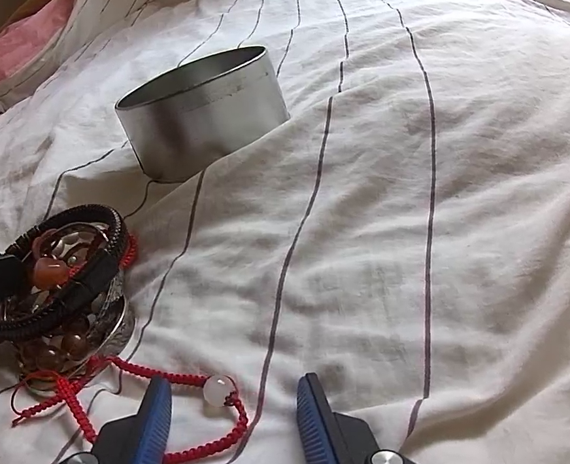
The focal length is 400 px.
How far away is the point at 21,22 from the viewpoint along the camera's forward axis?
1.872 ft

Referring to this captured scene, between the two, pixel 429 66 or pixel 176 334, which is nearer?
pixel 176 334

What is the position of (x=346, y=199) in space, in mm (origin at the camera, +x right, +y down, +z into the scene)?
(27, -14, 174)

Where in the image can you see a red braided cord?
(182, 453)

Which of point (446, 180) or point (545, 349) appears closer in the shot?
point (545, 349)

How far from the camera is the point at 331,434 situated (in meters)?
0.086

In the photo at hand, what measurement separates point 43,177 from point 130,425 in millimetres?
206

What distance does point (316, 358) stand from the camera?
0.127 metres

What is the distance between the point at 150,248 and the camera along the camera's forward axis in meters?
0.184

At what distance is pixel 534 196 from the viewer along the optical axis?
149mm

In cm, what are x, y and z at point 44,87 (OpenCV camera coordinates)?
(-37.2, -24.8, 53.4)

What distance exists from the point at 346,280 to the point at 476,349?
0.178 ft

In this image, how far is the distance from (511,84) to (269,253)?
0.175 m

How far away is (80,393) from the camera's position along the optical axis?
0.126 m

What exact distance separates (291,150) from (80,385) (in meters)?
0.143

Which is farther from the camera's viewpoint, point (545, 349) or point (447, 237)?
point (447, 237)

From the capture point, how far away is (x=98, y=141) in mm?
284

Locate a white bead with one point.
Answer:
(219, 389)

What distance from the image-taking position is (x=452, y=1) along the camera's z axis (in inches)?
15.80
